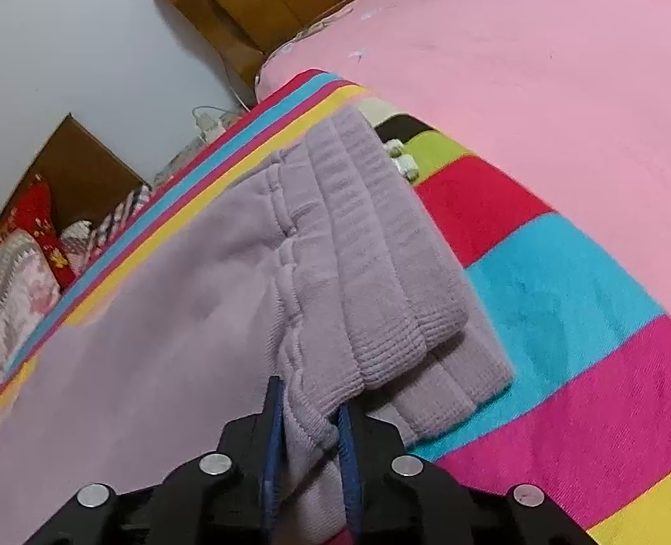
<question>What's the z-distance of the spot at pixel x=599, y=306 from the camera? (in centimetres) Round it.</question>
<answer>11</answer>
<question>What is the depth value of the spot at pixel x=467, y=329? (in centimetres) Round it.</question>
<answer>12</answer>
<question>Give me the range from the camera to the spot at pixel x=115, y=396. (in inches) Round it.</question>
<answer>8</answer>
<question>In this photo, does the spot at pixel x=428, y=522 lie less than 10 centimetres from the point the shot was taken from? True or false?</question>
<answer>True.</answer>
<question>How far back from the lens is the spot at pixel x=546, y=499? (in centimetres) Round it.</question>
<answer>6</answer>
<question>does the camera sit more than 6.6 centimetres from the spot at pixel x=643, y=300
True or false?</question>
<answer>True.</answer>
